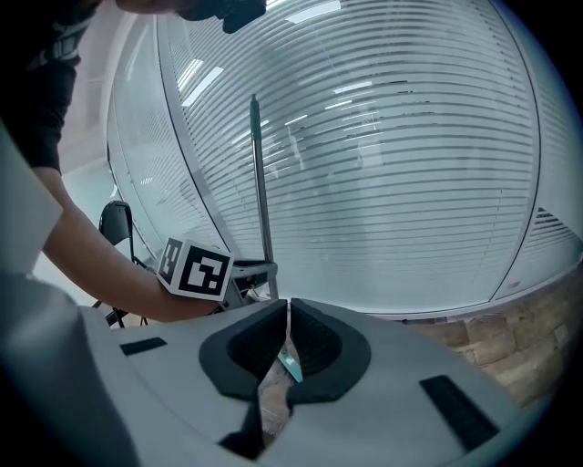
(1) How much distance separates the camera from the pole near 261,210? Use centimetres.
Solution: 26.3 cm
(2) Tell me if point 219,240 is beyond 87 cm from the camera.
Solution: no
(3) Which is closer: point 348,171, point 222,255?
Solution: point 222,255
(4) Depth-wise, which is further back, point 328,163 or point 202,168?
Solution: point 202,168
